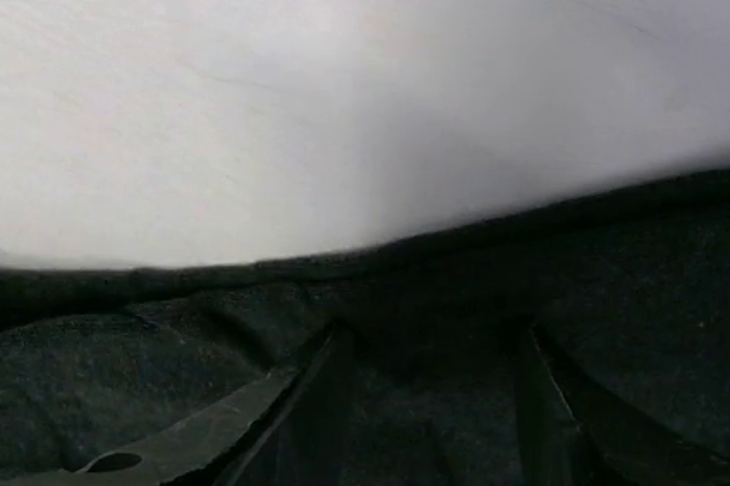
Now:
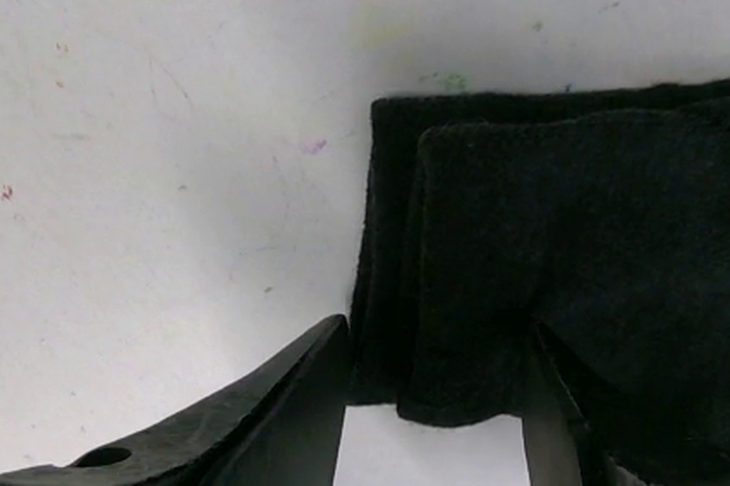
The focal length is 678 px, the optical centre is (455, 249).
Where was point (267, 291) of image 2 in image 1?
out of view
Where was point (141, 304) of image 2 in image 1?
out of view
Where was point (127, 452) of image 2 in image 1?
on the gripper
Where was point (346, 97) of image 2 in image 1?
out of view
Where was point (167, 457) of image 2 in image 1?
on the gripper
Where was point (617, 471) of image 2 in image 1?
on the gripper
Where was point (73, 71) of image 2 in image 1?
out of view
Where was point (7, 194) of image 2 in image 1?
out of view
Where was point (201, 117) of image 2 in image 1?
out of view
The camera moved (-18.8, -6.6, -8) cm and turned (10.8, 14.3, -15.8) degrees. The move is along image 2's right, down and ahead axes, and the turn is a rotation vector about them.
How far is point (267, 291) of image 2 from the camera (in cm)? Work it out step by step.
Same point in image 1: out of view, so can't triangulate
Depth by eye ≈ 15.2 cm
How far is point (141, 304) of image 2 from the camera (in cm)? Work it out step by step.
Same point in image 1: out of view, so can't triangulate
Depth by eye ≈ 15.4 cm
